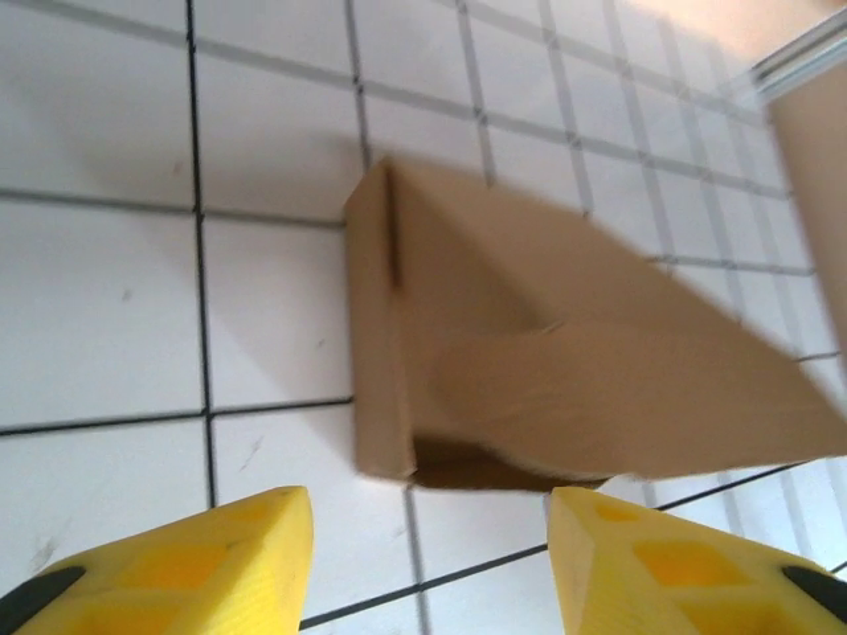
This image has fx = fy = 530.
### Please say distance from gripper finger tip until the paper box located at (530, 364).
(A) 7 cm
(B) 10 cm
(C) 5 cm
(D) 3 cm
A

